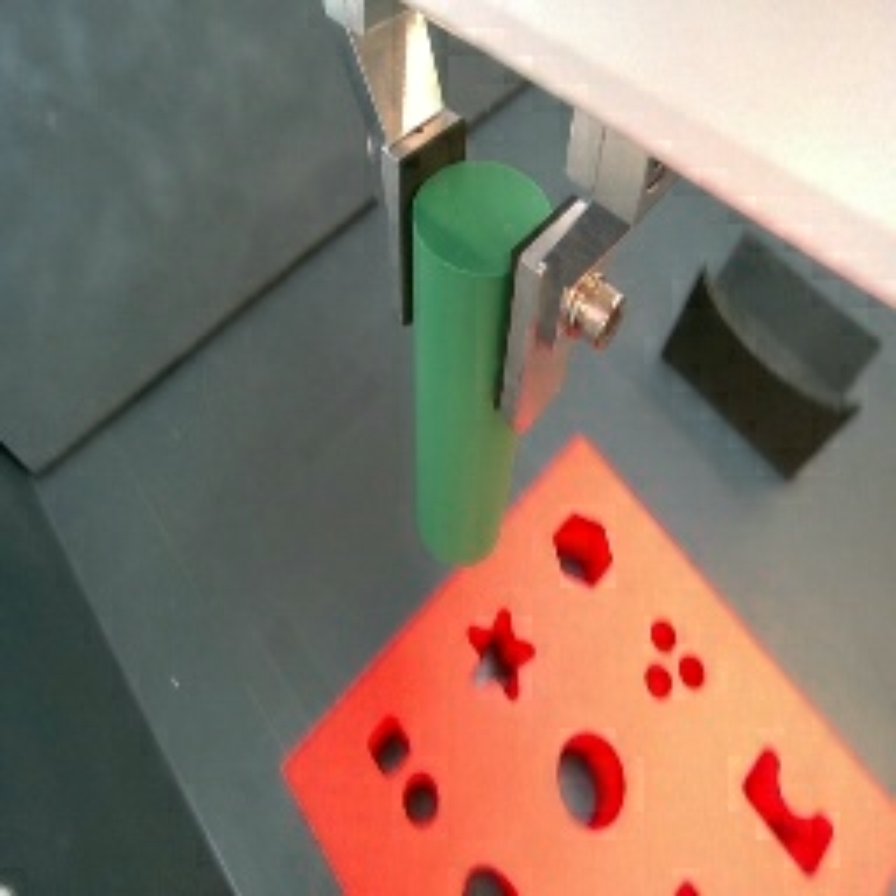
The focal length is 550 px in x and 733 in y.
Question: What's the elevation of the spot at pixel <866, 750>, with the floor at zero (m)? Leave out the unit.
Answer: 0.000

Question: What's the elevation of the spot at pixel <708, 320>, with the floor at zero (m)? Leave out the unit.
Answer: 0.048

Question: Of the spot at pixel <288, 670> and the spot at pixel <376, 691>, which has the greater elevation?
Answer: spot at pixel <376, 691>

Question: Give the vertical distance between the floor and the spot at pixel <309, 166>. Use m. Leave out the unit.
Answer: 0.039

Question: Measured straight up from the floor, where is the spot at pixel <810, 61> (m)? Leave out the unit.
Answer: 0.309

